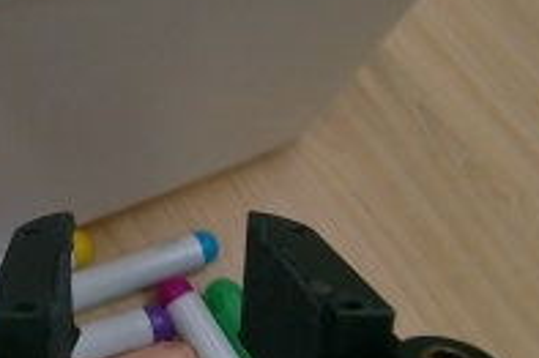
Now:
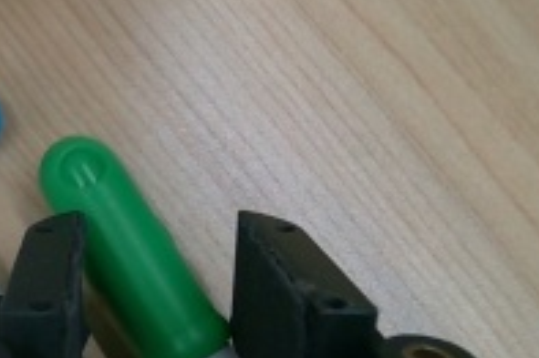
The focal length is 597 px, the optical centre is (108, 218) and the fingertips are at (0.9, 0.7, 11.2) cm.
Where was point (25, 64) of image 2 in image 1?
[224, 228]
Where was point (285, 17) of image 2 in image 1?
[345, 221]
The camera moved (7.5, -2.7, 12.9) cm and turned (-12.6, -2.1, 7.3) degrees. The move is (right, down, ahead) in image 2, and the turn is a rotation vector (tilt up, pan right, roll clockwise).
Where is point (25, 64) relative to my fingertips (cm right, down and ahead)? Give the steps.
Same point in image 1: (224, 228)
Lens distortion: small
With the camera's turn undone = (224, 228) rotated by (12.6, 2.1, -7.3) degrees = (242, 78)
Shift in x = 242 - 25 = 217 px
Pixels from centre = 242 - 108 = 134 px
Depth = (focal length * move right - pixels from centre * move ahead) / shift = (597 * 7.5 - 134 * 12.9) / 217 = (4477.5 - 1728.6) / 217 = 2748.9 / 217 = 12.7 cm
Right of the camera = (x - centre x) * depth / focal length = (25 - 108) * 12.7 / 597 = -1.8 cm
Down from the camera = (y - centre y) * depth / focal length = (64 - 218) * 12.7 / 597 = -3.3 cm
Offset = (right, down, depth) - fingertips = (-1.8, -3.3, 12.7) - (0.9, 0.7, 11.2) = (-2.7, -4.0, 1.5) cm
Would the fingertips close on that exact spot? no
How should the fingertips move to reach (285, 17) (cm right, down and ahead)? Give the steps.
Same point in image 1: (345, 221)
Lens distortion: small
With the camera's turn undone = (345, 221) rotated by (12.6, 2.1, -7.3) degrees = (368, 54)
Shift in x = 368 - 285 = 83 px
Pixels from centre = 368 - 108 = 260 px
Depth = (focal length * move right - pixels from centre * move ahead) / shift = (597 * 7.5 - 260 * 12.9) / 83 = (4477.5 - 3354) / 83 = 1123.5 / 83 = 13.5 cm
Right of the camera = (x - centre x) * depth / focal length = (285 - 108) * 13.5 / 597 = 4.0 cm
Down from the camera = (y - centre y) * depth / focal length = (17 - 218) * 13.5 / 597 = -4.5 cm
Offset = (right, down, depth) - fingertips = (4.0, -4.5, 13.5) - (0.9, 0.7, 11.2) = (3.1, -5.2, 2.3) cm
Would the fingertips close on that exact spot? no
